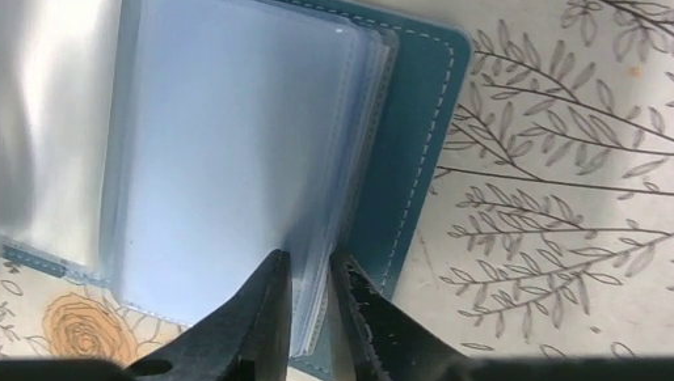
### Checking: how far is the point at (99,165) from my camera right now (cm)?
15.9

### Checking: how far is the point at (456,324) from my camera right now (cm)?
15.1

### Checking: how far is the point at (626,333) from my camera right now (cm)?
13.8

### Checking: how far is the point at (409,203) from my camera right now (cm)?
14.3

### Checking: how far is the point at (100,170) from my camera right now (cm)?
15.9

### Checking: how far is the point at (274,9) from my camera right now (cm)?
13.0

